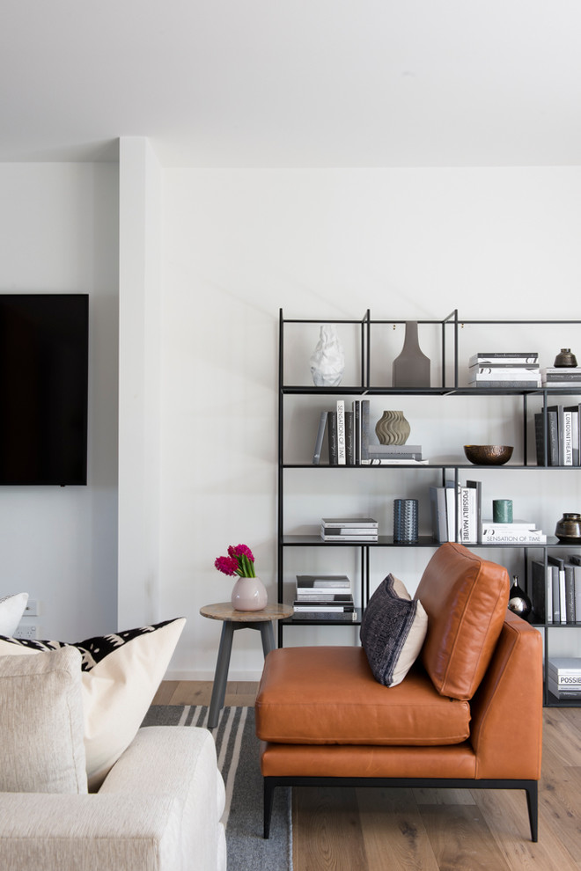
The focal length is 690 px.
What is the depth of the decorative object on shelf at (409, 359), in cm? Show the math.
Edges: (411, 321), (411, 389)
Real span ≈ 36.0 cm
Apparent span = 389 - 321 = 68 px
Distance = focal length · real span / apparent span = 690 · 36.0 / 68 = 365.3 cm
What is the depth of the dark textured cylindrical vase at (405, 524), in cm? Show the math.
Edges: (406, 498), (406, 543)
Real span ≈ 23.8 cm
Apparent span = 543 - 498 = 45 px
Distance = focal length · real span / apparent span = 690 · 23.8 / 45 = 364.9 cm
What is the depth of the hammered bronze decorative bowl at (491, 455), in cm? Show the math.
Edges: (464, 454), (512, 454)
Real span ≈ 25.0 cm
Apparent span = 512 - 464 = 48 px
Distance = focal length · real span / apparent span = 690 · 25.0 / 48 = 359.4 cm
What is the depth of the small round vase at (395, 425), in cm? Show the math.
Edges: (375, 428), (410, 428)
Real span ≈ 18.5 cm
Apparent span = 410 - 375 = 35 px
Distance = focal length · real span / apparent span = 690 · 18.5 / 35 = 364.7 cm
